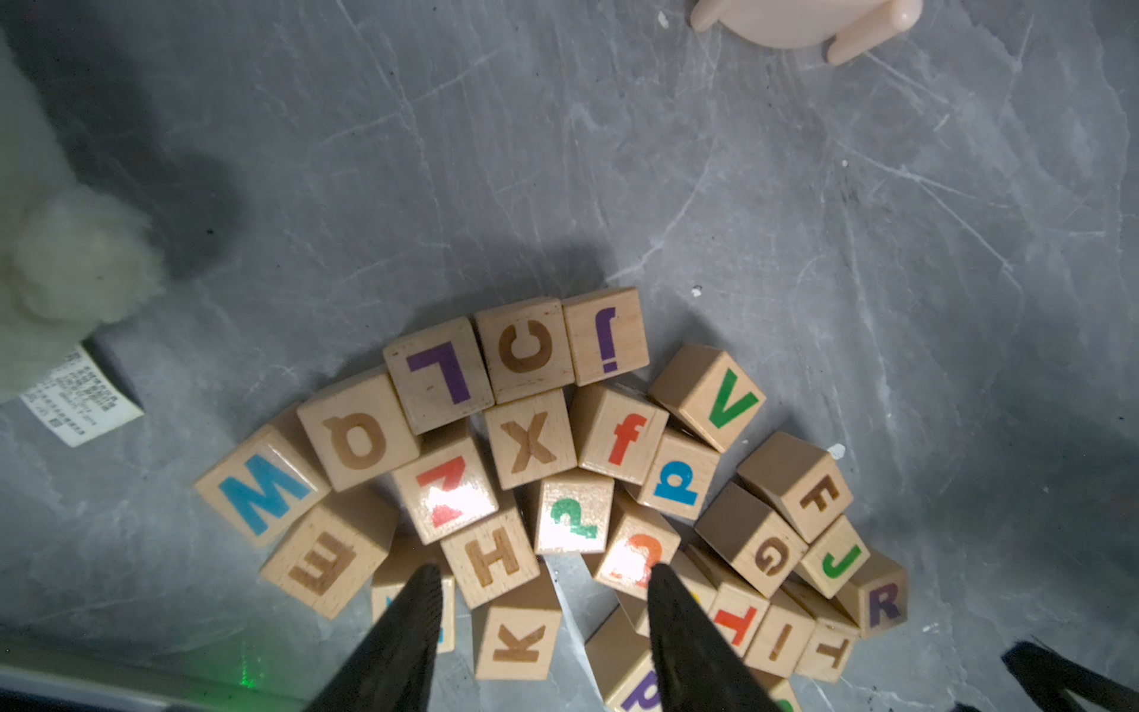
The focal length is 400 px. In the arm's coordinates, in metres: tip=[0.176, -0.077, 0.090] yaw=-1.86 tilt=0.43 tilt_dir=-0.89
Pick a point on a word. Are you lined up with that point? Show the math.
Word: pixel (270, 478)
Spot straight below the gripper: (516, 490)
Gap right in the picture ≈ -0.078 m
Gap up in the picture ≈ 0.012 m
Picture right, in the arm's axes = (cos(yaw), sin(yaw)) = (cos(-1.86), sin(-1.86)) = (-0.285, -0.958)
Picture up, in the arm's axes = (-sin(yaw), cos(yaw)) = (0.958, -0.285)
Move = gap right × picture right + gap up × picture up = -0.078 × (-0.285, -0.958) + 0.012 × (0.958, -0.285) = (0.034, 0.071) m
Target = tip + move = (0.176, -0.077) + (0.034, 0.071) = (0.210, -0.006) m
Distance to move = √(0.034² + 0.071²) = 0.079 m
Lined up (within 0.02 m)? 0.079 ≥ 0.02, so no
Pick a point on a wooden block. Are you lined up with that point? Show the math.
Wooden block: pixel (436, 369)
Spot straight below the gripper: (516, 490)
Gap right in the picture ≈ -0.026 m
Gap up in the picture ≈ 0.043 m
Picture right, in the arm's axes = (cos(yaw), sin(yaw)) = (cos(-1.86), sin(-1.86)) = (-0.285, -0.958)
Picture up, in the arm's axes = (-sin(yaw), cos(yaw)) = (0.958, -0.285)
Move = gap right × picture right + gap up × picture up = -0.026 × (-0.285, -0.958) + 0.043 × (0.958, -0.285) = (0.049, 0.013) m
Target = tip + move = (0.176, -0.077) + (0.049, 0.013) = (0.225, -0.064) m
Distance to move = √(0.049² + 0.013²) = 0.051 m
Lined up (within 0.02 m)? 0.051 ≥ 0.02, so no
